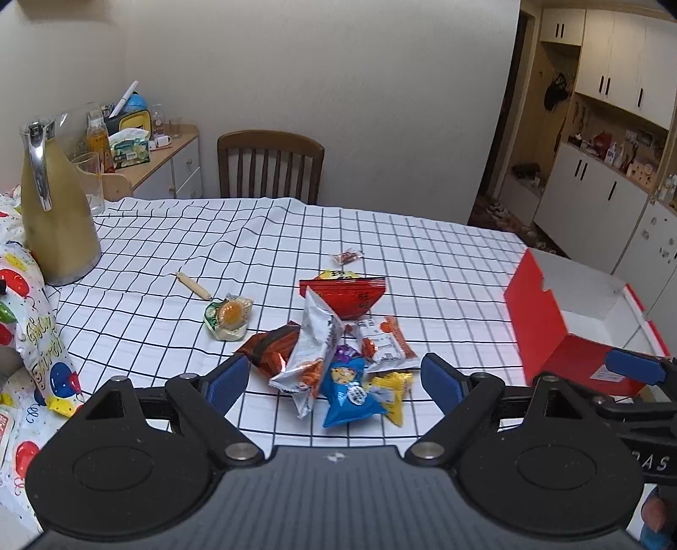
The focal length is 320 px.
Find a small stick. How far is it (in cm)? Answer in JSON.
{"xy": [203, 292], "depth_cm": 42.4}
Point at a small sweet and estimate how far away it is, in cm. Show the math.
Pixel: (227, 320)
Opposite edges: (222, 340), (231, 295)
Span in the image = √((231 − 222)² + (340 − 295)²) = 46 px
Real span ≈ 5.8 cm
Distance = focal length × real span ÷ span in the image = 320 × 5.8 ÷ 46 = 40.3 cm
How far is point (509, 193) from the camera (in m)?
2.67
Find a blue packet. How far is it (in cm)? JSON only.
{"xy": [351, 403], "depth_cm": 29.2}
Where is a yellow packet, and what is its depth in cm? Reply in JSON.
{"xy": [389, 388], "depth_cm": 30.8}
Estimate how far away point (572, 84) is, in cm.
186.5
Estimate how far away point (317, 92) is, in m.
1.06
